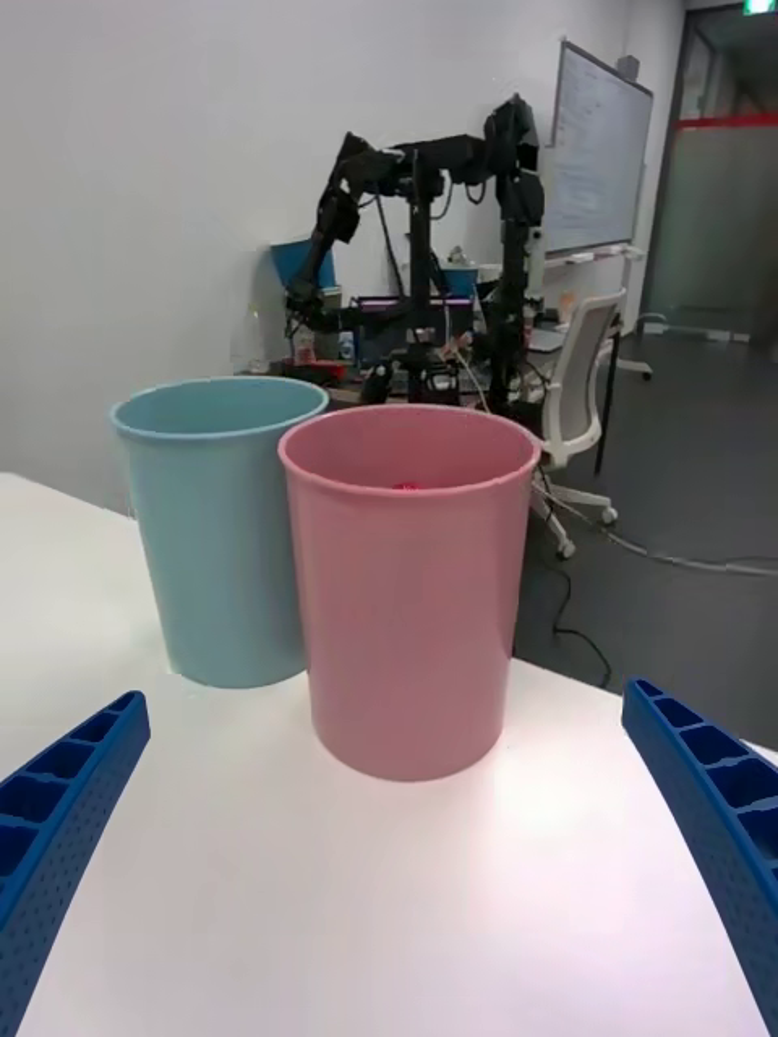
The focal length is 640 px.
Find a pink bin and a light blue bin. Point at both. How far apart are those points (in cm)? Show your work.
Pink bin: at (409, 590), depth: about 36.3 cm
Light blue bin: at (221, 527), depth: about 45.7 cm
Difference in the image plane: about 13.5 cm
Depth difference = 45.7 - 36.3 = 9.4 cm
Straight-line distance = sqrt(difference in the image plane^2 + depth difference^2) = sqrt(13.5^2 + 9.4^2) = 16.5 cm
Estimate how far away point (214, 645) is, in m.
0.508
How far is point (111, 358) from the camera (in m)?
1.648
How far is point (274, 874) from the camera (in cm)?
37.8
